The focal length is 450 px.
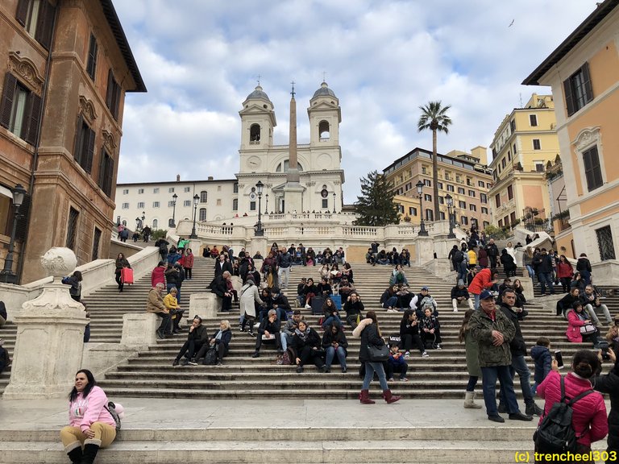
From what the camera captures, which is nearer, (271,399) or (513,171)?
(271,399)

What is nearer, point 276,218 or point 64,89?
point 64,89

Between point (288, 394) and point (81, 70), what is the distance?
60.0 feet

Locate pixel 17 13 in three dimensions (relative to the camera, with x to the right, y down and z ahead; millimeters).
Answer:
(-11332, -8487, 17594)

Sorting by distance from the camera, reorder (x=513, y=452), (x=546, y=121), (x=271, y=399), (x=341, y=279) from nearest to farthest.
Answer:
(x=513, y=452), (x=271, y=399), (x=341, y=279), (x=546, y=121)

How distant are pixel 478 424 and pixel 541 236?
26.2 metres

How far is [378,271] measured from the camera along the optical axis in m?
22.9

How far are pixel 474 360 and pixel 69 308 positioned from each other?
7370 millimetres

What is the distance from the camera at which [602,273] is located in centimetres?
1773

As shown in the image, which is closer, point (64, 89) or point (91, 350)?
point (91, 350)

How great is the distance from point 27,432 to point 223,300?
28.5 ft

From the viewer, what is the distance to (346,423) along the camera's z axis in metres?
5.95

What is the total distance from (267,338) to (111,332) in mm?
4871

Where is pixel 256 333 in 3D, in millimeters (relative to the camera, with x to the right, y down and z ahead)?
(-1391, 2687, 11953)

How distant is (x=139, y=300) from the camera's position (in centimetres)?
1609

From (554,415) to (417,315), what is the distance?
7.40 metres

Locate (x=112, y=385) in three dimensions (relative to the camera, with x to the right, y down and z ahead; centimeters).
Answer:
(-408, 318, 938)

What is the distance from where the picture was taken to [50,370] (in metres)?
8.38

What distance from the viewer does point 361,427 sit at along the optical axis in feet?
18.6

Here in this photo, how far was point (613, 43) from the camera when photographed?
815 inches

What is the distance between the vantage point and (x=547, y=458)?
375 cm

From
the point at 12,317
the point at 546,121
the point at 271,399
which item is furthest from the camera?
the point at 546,121

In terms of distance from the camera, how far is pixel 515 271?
20.1 metres
